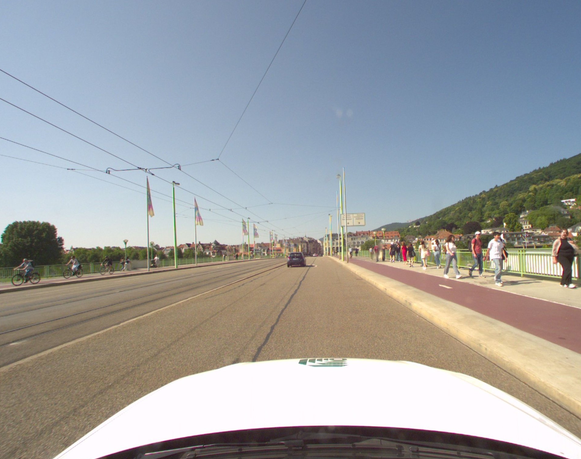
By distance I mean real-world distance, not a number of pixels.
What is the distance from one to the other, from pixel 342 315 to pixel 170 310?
186 inches

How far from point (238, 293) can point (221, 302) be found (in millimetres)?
1882

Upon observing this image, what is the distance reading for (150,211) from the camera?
1293 inches

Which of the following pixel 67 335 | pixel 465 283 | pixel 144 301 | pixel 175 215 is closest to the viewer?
pixel 67 335

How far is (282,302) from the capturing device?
8432 millimetres

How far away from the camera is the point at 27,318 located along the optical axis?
7.83 meters

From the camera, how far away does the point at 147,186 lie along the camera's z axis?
32966mm

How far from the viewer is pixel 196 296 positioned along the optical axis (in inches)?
407

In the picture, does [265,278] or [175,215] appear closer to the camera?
[265,278]

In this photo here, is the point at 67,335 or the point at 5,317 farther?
the point at 5,317

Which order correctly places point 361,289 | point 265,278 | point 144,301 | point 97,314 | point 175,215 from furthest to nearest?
point 175,215
point 265,278
point 361,289
point 144,301
point 97,314

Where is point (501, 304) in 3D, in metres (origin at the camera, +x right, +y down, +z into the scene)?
(4.50, 1.57, 5.80)

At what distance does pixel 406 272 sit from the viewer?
1419 centimetres

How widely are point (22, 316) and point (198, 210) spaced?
37555 millimetres

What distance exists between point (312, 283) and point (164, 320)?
7.14 metres

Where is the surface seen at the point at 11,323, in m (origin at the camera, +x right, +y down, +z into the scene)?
(-6.32, 2.14, 7.31)

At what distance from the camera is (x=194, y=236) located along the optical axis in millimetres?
44161

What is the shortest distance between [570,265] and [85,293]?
56.5ft

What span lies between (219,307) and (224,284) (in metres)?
5.81

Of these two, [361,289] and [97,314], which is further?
[361,289]

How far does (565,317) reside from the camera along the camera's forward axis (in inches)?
179

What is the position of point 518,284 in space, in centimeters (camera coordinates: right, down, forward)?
(687, 161, 818)

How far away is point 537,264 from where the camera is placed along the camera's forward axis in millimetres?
9451
